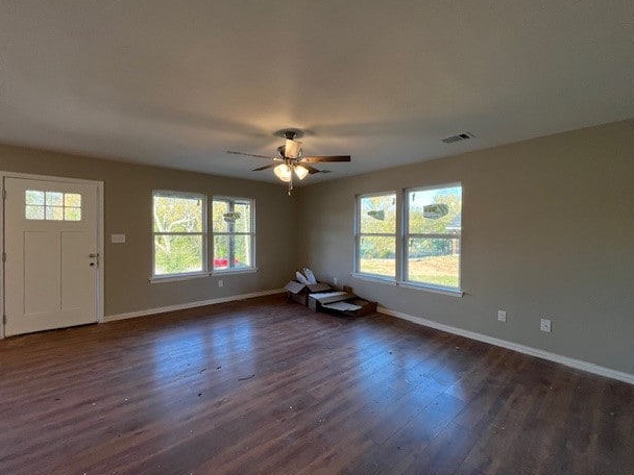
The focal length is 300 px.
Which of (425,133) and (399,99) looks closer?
(399,99)

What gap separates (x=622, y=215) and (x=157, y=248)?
5818mm

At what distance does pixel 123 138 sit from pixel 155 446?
3028mm

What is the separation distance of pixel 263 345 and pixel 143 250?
261 cm

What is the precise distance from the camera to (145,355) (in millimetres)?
3148

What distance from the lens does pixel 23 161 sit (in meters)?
3.64

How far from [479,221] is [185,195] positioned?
4.53 m

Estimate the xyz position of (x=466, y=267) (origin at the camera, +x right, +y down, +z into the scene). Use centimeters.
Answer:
(195, 39, 387)

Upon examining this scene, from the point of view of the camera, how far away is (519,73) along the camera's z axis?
1.97m

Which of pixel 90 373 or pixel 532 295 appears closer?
pixel 90 373

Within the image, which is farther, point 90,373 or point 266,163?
point 266,163

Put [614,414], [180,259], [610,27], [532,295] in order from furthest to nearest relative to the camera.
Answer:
[180,259]
[532,295]
[614,414]
[610,27]

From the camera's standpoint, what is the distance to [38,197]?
3768mm

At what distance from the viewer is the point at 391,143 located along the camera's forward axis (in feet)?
11.3

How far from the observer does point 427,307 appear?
168 inches

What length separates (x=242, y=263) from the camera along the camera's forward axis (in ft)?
19.3

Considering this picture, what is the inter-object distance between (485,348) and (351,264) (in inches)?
97.2

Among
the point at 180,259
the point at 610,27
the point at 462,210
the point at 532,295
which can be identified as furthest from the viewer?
the point at 180,259

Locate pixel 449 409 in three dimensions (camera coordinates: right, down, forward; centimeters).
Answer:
(102, 132, 227)

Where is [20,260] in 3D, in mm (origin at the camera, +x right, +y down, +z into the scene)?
(-3732, 296, 3675)

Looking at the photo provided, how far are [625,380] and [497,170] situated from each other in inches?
93.3

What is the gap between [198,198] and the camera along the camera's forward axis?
5.22 m

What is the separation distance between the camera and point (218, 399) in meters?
2.37
